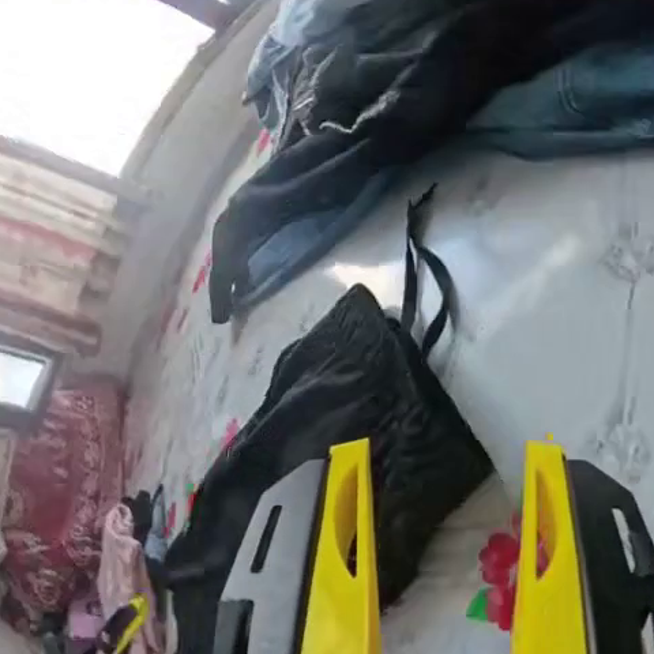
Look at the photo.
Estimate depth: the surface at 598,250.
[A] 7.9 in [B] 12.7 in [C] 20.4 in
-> [A]
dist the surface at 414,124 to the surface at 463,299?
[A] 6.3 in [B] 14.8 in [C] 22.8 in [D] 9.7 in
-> [A]
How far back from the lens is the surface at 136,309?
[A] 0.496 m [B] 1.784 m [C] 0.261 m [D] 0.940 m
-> [B]
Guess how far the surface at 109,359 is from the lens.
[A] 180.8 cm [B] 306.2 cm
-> [A]
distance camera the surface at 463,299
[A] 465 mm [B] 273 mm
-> [B]
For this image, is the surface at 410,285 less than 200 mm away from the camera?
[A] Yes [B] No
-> [B]
